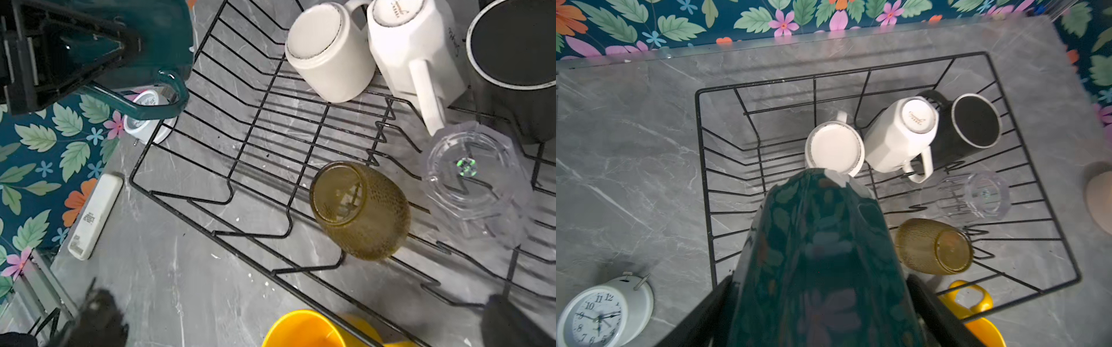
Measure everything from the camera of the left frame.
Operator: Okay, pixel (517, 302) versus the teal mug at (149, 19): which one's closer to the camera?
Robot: The teal mug at (149, 19).
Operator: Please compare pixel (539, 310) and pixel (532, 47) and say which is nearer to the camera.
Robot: Pixel (532, 47).
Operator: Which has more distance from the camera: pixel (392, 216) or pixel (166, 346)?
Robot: Pixel (166, 346).
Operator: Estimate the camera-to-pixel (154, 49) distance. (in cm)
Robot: Around 26.7 centimeters.
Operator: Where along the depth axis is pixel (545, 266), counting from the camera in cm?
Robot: Around 30.1 centimeters.
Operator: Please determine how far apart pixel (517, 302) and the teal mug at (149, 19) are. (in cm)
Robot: Around 36.1 centimeters.
